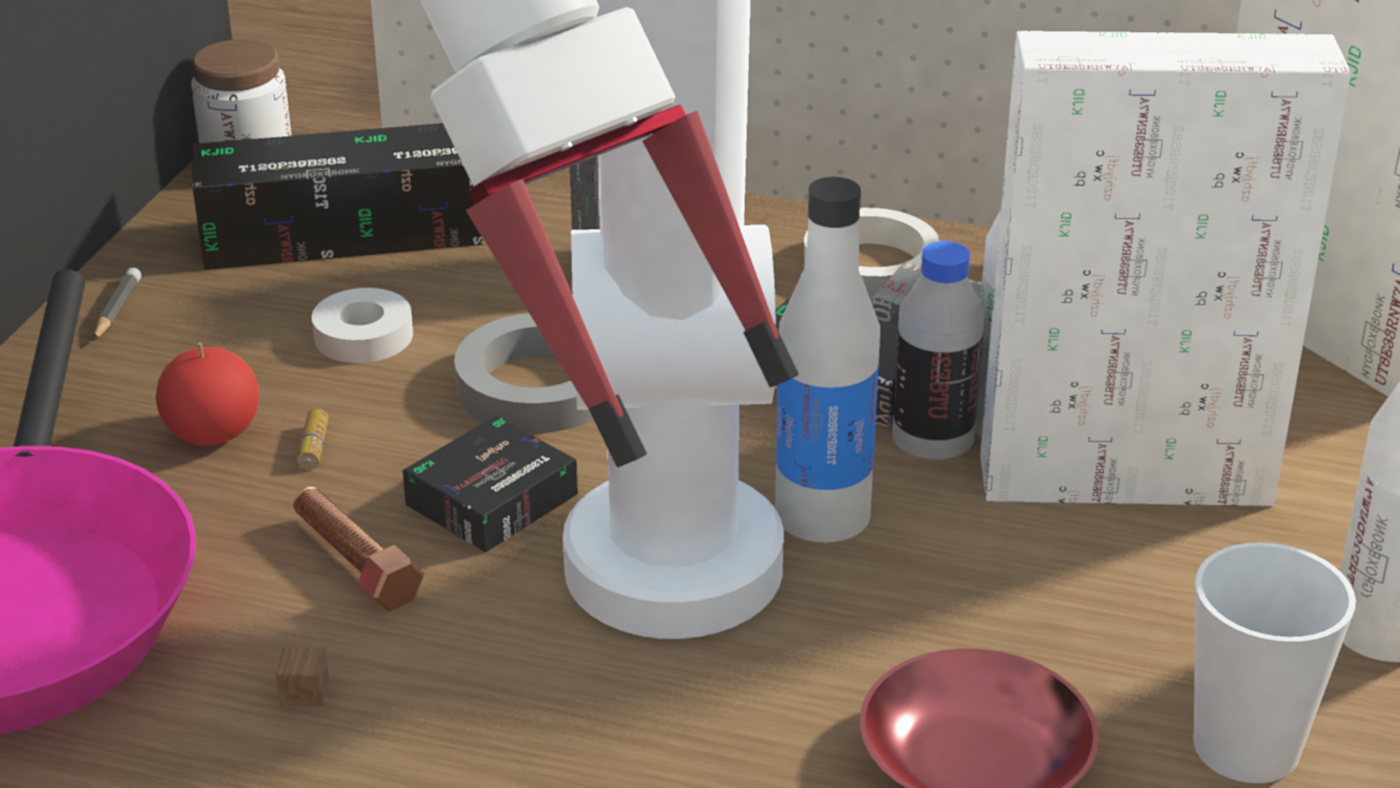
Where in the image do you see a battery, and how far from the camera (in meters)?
(312, 439), 1.449 meters

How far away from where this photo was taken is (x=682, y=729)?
1241mm

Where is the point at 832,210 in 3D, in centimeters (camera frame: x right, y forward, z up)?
(7.5, 126.8, 10.4)

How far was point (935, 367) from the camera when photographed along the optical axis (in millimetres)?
1415

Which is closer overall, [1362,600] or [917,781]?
[917,781]

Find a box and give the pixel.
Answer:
(1156, 263)

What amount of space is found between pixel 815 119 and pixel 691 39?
991mm

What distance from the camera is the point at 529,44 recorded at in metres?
0.823

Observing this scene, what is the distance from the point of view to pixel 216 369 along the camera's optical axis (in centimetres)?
143.7

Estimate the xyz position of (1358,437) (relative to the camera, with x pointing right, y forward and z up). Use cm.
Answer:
(43.4, 147.4, -2.9)

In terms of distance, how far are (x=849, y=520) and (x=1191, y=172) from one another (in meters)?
0.295

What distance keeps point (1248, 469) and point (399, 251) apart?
0.650 metres

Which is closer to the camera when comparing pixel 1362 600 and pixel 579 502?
pixel 1362 600

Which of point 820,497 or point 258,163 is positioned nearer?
point 820,497

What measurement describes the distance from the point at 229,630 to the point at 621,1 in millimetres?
469

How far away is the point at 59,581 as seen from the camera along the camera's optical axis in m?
1.343

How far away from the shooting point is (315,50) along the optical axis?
350.4 centimetres

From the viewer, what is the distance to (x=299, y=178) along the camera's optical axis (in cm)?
162.6

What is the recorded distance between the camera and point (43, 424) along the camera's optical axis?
140.6 cm
